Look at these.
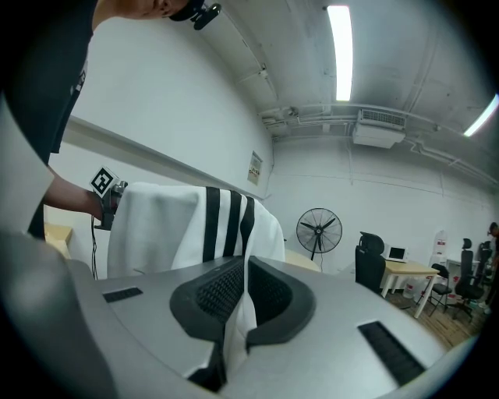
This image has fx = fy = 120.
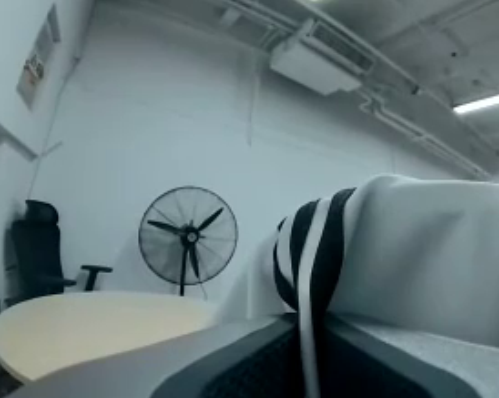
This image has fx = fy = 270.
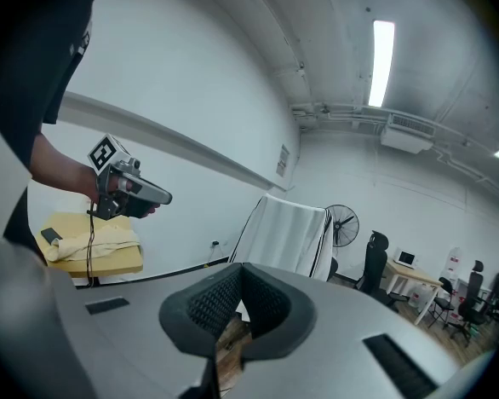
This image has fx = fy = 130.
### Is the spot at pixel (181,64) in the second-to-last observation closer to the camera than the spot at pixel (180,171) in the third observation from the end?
nope

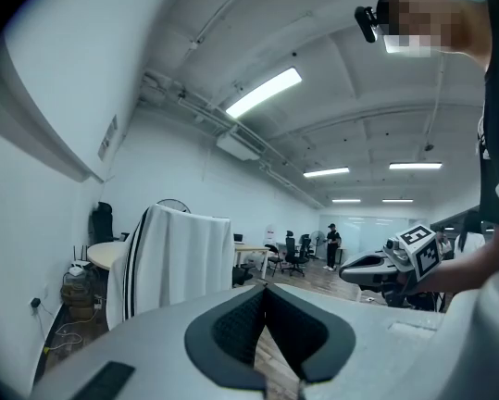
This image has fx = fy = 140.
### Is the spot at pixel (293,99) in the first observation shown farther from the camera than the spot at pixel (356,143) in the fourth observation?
nope

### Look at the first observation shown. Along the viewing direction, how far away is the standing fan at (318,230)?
1.82m

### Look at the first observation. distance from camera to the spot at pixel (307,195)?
2.34m

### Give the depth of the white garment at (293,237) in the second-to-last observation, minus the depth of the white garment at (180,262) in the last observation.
0.07m

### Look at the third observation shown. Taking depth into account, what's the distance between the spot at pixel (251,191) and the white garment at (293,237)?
1.69m

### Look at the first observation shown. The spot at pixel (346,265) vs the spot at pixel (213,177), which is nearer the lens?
the spot at pixel (213,177)

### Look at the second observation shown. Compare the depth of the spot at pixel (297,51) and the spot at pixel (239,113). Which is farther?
the spot at pixel (239,113)

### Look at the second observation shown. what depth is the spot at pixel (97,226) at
2.19m

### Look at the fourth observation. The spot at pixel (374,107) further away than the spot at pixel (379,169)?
nope

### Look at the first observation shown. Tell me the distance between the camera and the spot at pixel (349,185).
1.95m

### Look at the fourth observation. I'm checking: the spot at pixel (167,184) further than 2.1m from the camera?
yep

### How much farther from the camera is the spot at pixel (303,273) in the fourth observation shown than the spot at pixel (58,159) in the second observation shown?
1.33m

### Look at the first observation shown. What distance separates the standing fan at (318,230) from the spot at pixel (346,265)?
1.00m

